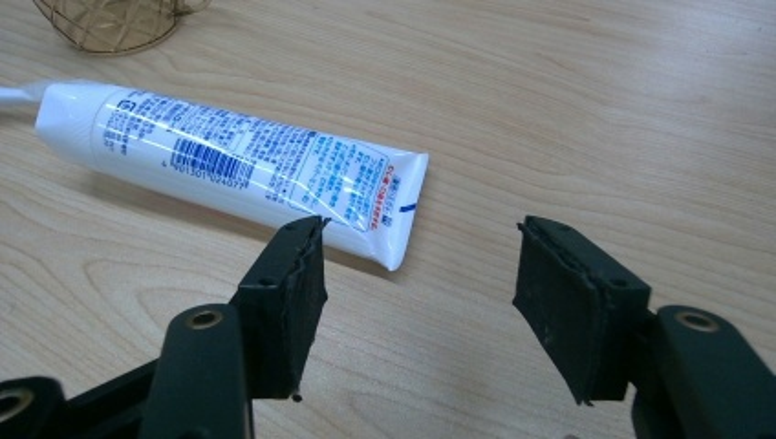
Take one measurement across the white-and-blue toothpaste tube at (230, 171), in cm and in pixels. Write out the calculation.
Real span ≈ 15.4 cm
Opposite edges: (36, 128), (415, 213)
Span in pixels = √((415 − 36)² + (213 − 128)²) = 388 px
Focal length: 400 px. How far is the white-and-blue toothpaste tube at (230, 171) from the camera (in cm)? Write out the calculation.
Distance = focal length × real span / span in pixels = 400 × 15.4 / 388 = 15.9 cm
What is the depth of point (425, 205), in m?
0.177
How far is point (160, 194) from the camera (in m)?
0.177
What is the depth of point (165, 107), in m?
0.157
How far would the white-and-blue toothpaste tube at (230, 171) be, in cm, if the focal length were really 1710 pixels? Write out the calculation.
Distance = focal length × real span / span in pixels = 1710 × 15.4 / 388 = 67.9 cm
